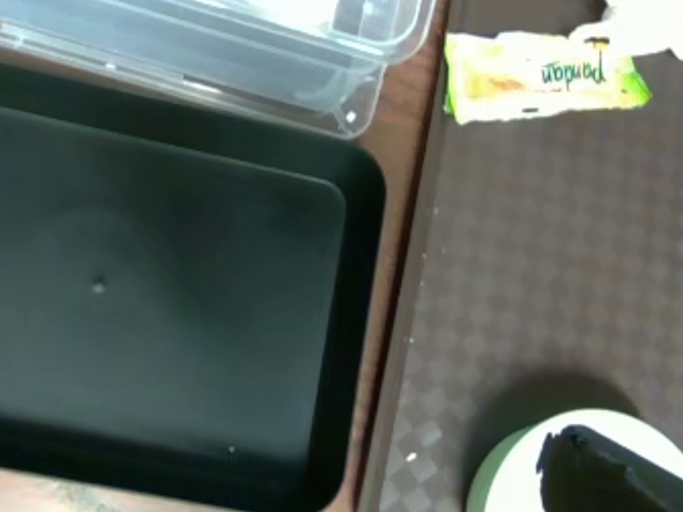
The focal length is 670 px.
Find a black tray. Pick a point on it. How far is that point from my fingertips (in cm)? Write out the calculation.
Where the fingertips would meet: pixel (248, 464), depth: about 9.5 cm
Black tray: pixel (70, 290), depth: about 34.2 cm
Forward = object depth - fingertip depth = 34.2 - 9.5 = 24.7 cm
Right of the fingertips: about -9.4 cm
Down from the fingertips: about -0.2 cm
Distance = sqrt(forward^2 + right^2 + down^2) = sqrt(24.7^2 + (-9.4)^2 + (-0.2)^2) = 26.4 cm
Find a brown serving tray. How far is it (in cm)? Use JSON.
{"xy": [645, 268], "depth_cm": 39.1}
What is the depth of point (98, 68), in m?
0.37
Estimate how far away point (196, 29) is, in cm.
31.2
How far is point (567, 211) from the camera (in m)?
0.39
